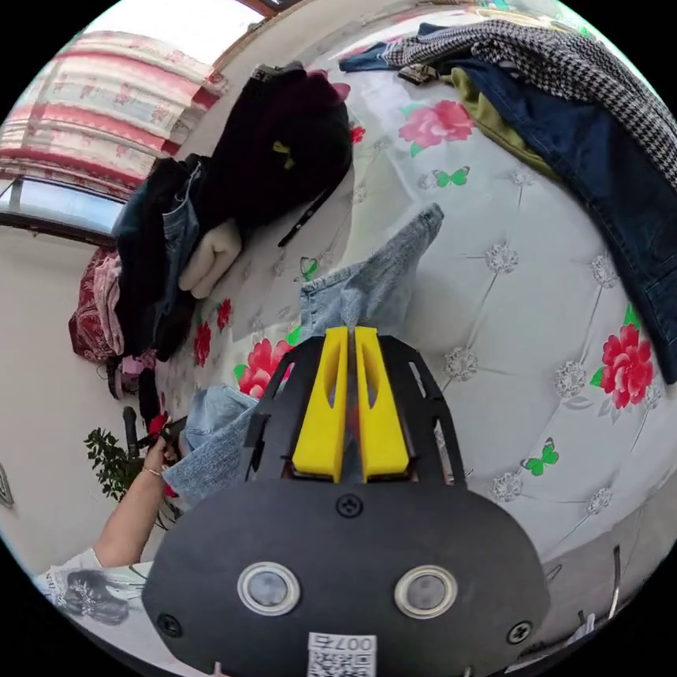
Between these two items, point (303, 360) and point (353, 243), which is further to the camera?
point (353, 243)

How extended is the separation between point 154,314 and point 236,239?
1.475 ft

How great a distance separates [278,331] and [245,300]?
135mm

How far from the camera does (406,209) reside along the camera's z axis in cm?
22.8

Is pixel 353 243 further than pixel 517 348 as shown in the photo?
Yes

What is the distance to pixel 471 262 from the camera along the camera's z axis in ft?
0.59

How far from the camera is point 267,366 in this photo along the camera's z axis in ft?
1.12

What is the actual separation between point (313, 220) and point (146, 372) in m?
1.25

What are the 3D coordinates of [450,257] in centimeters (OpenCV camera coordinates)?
(11.1, -8.0, 19.4)

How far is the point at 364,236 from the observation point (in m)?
0.26

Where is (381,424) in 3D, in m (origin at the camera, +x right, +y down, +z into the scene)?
(0.014, 0.029, 0.070)

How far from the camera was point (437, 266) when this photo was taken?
0.20 metres

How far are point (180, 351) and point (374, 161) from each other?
2.622 ft

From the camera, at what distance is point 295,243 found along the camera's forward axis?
1.106 feet

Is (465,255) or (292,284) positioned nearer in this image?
(465,255)

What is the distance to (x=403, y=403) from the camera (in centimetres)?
7.6

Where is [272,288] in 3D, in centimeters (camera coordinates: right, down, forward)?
(-11.3, -8.4, 35.9)

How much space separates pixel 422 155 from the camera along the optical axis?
218 millimetres

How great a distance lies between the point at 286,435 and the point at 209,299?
1.944 feet

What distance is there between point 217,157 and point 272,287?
231 millimetres

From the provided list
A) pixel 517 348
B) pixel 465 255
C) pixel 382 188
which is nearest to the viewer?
pixel 517 348

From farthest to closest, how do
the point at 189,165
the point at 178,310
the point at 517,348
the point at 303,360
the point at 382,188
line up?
the point at 178,310
the point at 189,165
the point at 382,188
the point at 517,348
the point at 303,360

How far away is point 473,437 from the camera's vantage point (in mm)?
164
